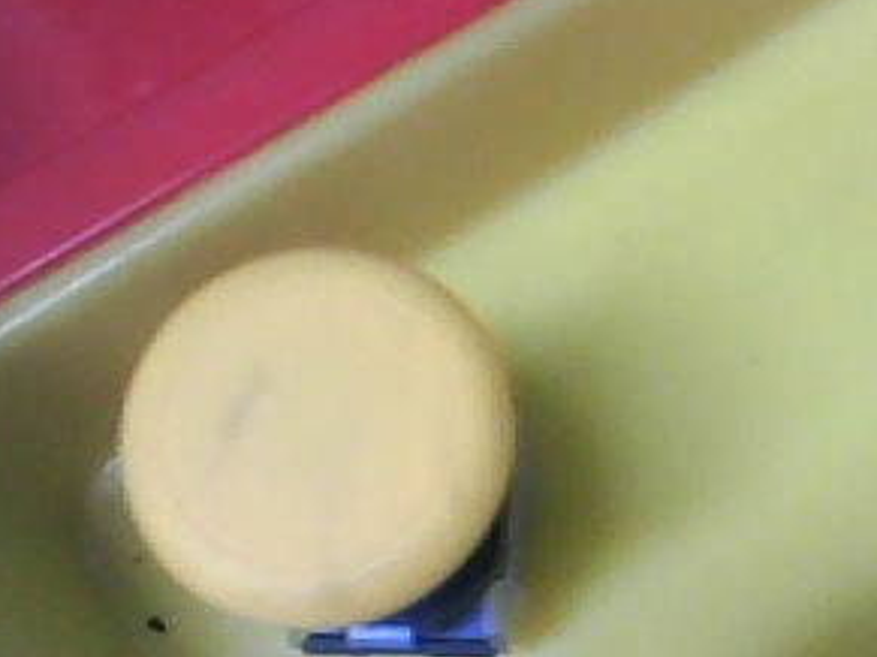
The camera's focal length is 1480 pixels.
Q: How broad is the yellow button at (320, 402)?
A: The physical width of the yellow button at (320, 402) comes out to 39 millimeters.
